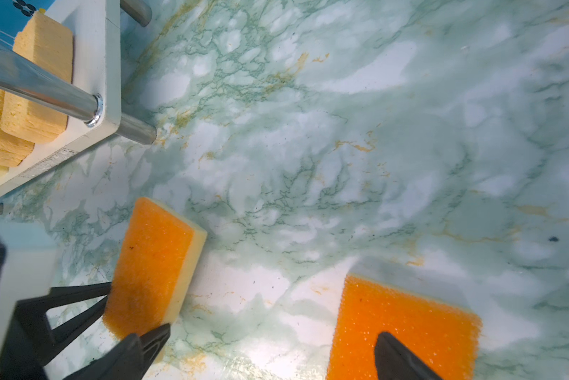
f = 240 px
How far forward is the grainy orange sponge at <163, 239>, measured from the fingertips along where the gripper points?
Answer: 10.1 cm
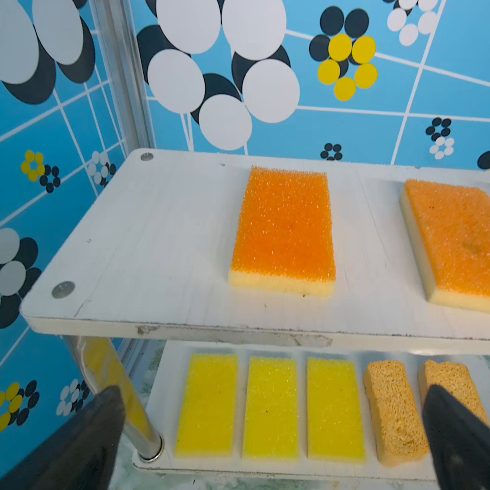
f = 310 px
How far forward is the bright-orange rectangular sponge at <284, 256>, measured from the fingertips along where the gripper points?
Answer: 10.8 cm
